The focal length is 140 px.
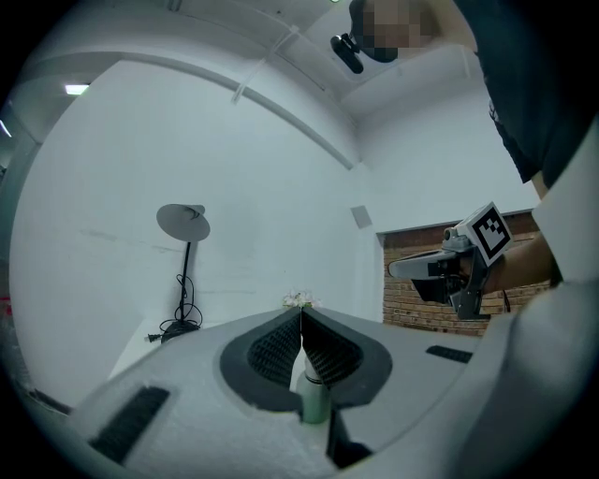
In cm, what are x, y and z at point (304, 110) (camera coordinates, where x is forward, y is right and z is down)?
(99.6, 4.2, -114.3)

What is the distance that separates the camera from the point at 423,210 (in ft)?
3.12

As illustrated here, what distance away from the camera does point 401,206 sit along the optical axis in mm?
1098

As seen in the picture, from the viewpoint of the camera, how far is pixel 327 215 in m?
1.06

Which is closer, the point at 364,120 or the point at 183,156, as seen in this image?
the point at 183,156

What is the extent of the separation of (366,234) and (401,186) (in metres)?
0.58

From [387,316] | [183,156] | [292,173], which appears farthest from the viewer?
[387,316]

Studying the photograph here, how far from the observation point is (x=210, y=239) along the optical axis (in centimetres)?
54.9

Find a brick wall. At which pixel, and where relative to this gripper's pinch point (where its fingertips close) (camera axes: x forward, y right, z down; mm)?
(403, 309), offset (929, 940, 586)

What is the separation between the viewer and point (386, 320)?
1.13 meters

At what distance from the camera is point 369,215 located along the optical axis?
1.26m

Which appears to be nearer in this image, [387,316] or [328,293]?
[328,293]

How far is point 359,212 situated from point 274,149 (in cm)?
92.2

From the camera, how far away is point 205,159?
551mm

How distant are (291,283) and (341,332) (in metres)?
0.75

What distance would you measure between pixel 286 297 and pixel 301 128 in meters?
1.26

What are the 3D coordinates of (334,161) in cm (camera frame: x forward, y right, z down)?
(126.2, 34.0, -76.7)

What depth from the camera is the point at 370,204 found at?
132.9cm
